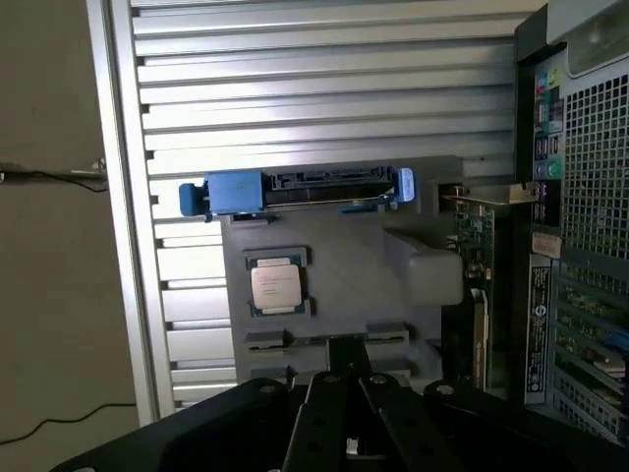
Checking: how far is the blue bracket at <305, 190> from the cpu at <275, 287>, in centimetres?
~15.9 cm

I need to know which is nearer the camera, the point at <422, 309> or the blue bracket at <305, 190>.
Should be the blue bracket at <305, 190>.

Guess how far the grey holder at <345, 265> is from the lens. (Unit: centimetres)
Roughly 34.6 cm from the viewpoint.

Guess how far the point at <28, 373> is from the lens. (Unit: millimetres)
The camera is 1233 mm from the point at <28, 373>.

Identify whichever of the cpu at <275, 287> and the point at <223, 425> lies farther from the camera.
The cpu at <275, 287>.

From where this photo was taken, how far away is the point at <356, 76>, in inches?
It's about 13.1 in away.

